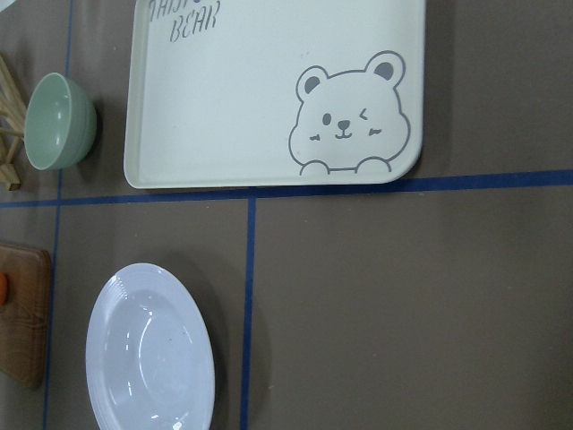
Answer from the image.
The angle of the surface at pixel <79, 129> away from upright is 11°.
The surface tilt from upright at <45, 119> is 76°.
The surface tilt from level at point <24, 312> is 1°.
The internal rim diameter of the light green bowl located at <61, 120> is 0.119 m.
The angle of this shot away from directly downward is 34°.
